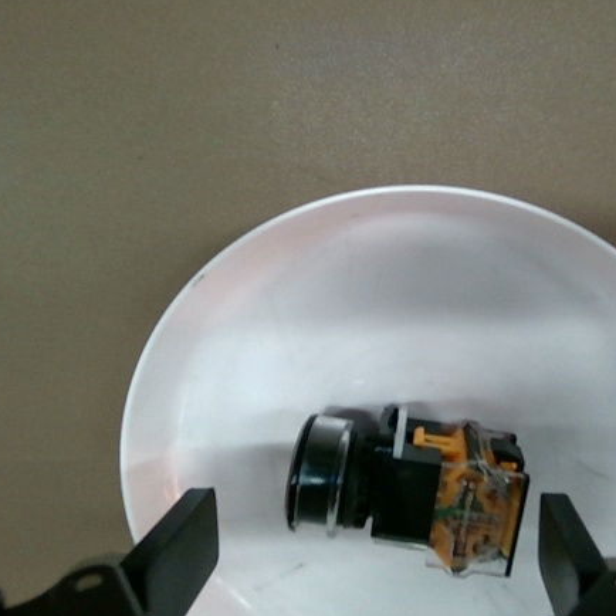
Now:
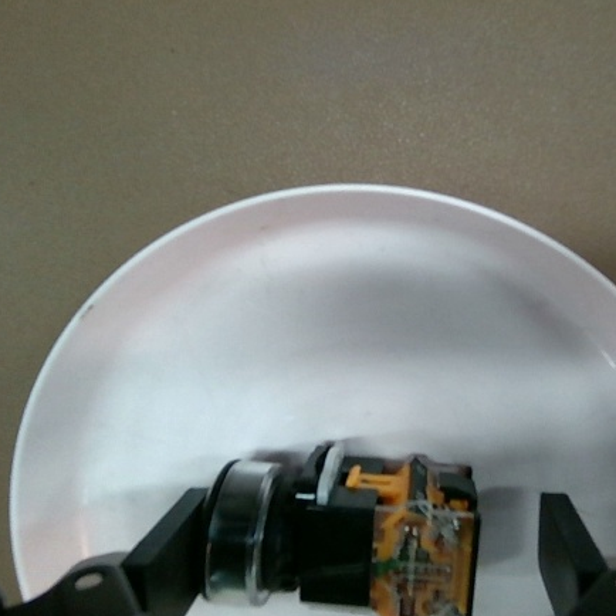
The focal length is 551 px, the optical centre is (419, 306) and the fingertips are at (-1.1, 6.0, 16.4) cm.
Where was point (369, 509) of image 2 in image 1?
[435, 465]
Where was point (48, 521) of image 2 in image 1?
[149, 460]
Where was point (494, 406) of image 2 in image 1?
[539, 381]
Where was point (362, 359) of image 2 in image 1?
[428, 334]
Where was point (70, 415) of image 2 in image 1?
[172, 370]
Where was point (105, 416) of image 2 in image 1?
[201, 372]
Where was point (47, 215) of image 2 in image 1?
[153, 189]
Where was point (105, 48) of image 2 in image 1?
[215, 41]
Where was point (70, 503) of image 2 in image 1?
[167, 445]
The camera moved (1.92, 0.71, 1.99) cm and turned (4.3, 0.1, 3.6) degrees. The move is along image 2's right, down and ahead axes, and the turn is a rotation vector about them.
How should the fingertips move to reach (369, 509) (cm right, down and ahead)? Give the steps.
In image 1: (435, 465)
Lens distortion: small
Without the rotation = (435, 465) rotated by (-4.3, -0.1, -3.6) degrees = (446, 509)
Parallax in x = 446 - 369 = 77 px
Pixels from centre = 446 - 419 = 27 px
Depth = (focal length * move right - pixels from centre * move ahead) / parallax = (551 * 1.92 - 27 * 1.99) / 77 = (1057.92 - 53.73) / 77 = 1004.19 / 77 = 13.0 cm
Right of the camera = (x - centre x) * depth / focal length = (369 - 419) * 13.0 / 551 = -1.2 cm
Down from the camera = (y - centre y) * depth / focal length = (509 - 306) * 13.0 / 551 = 4.8 cm
From the fingertips = (right, down, depth) - fingertips = (-1.2, 4.8, 13.0) - (-1.1, 6.0, 16.4) = (-0.1, -1.2, -3.4) cm
Would the fingertips close on that exact spot? maybe
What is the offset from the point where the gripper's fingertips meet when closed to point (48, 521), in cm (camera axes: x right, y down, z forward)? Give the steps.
In image 1: (149, 460)
Lens distortion: small
Without the rotation = (149, 460) rotated by (-4.3, -0.1, -3.6) degrees = (153, 523)
Parallax in x = 153 - 48 = 105 px
Pixels from centre = 153 - 419 = -266 px
Depth = (focal length * move right - pixels from centre * move ahead) / parallax = (551 * 1.92 - (-266) * 1.99) / 105 = (1057.92 - (-529.34)) / 105 = 1587.26 / 105 = 15.1 cm
Right of the camera ~ -10.3 cm
Down from the camera ~ 6.0 cm
From the fingertips = (right, down, depth) - fingertips = (-10.3, 6.0, 15.1) - (-1.1, 6.0, 16.4) = (-9.2, 0.0, -1.3) cm
Would the fingertips close on that exact spot? no
